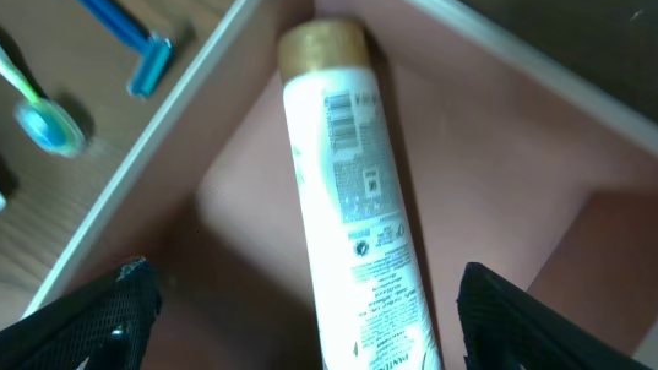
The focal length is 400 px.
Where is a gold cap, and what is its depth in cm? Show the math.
Position in the image: (324, 44)
Edges: (279, 56), (364, 38)
Apparent size = sqrt((364 - 279)^2 + (56 - 38)^2) = 87 px
True size: about 4.4 cm
Distance from the camera = focal length * true size / apparent size = 400 * 4.4 / 87 = 20.2 cm
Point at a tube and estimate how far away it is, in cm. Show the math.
Position in the image: (370, 297)
Edges: (300, 206), (400, 191)
Apparent size = sqrt((400 - 300)^2 + (206 - 191)^2) = 101 px
True size: about 5.0 cm
Distance from the camera = focal length * true size / apparent size = 400 * 5.0 / 101 = 19.8 cm
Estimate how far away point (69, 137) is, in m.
0.238
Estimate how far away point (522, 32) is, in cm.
23.1
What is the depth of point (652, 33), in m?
0.224
